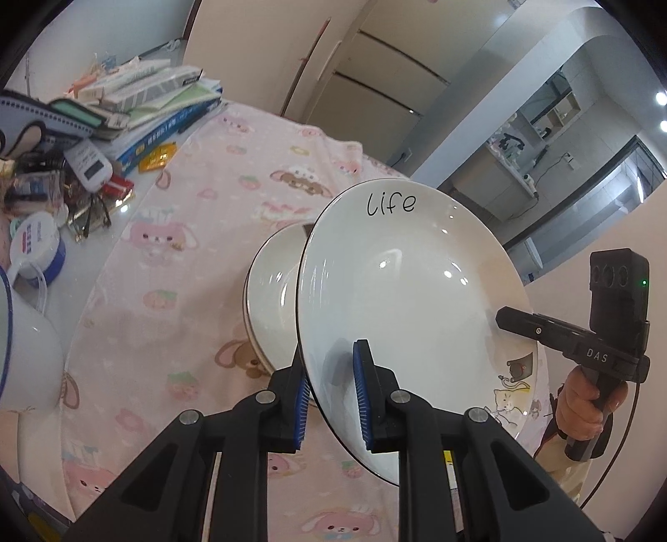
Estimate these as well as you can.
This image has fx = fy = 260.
1. Need depth of the spot at pixel (536, 260) from the camera.
around 205.1 cm
2. Say which is nearer to the lens: the spot at pixel (175, 390) or the spot at pixel (257, 81).
the spot at pixel (175, 390)
3. What's the depth of the spot at pixel (470, 168) in this frame?
around 146.1 cm
4. What depth would a depth sensor at the camera report for the spot at pixel (481, 400)?
around 15.5 cm
5. In the actual world, the spot at pixel (526, 127) is how far from the spot at pixel (536, 260)?
around 136.1 cm
6. Say which is more distant from the camera: the spot at pixel (277, 471) or the spot at pixel (526, 127).
the spot at pixel (526, 127)
7. Please determine how far apart the spot at pixel (277, 471) and the spot at pixel (481, 400) are.
around 18.0 cm
